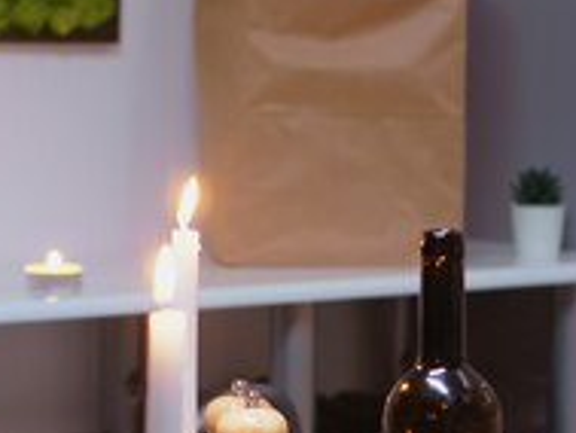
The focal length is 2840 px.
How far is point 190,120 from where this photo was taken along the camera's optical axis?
424 centimetres

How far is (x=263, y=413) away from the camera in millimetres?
2115

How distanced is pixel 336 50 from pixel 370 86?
0.24 ft

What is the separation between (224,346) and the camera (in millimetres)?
4274

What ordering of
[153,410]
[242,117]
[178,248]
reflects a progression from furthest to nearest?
[242,117], [178,248], [153,410]

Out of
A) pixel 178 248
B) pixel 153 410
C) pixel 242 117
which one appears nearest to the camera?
pixel 153 410

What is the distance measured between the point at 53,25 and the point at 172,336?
263 centimetres

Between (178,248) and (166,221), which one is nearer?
(178,248)

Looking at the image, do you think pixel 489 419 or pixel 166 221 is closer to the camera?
pixel 489 419

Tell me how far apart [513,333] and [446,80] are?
48cm

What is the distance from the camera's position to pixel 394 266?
4019 mm

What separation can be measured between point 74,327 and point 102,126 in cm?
30

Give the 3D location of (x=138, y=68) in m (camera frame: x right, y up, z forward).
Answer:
(-0.22, 0.22, 4.18)

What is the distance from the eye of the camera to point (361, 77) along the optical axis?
3994 mm

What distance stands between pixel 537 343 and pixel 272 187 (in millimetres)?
557

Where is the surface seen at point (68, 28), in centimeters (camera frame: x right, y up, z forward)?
(-31, 27, 407)

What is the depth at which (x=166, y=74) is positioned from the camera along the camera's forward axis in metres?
4.21

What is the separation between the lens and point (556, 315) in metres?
4.18

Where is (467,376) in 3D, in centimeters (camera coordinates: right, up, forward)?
(12, -11, 195)

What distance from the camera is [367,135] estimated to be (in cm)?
401

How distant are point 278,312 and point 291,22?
1.33 feet

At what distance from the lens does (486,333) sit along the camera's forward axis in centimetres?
437

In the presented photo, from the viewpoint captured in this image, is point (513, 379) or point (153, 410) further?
point (513, 379)
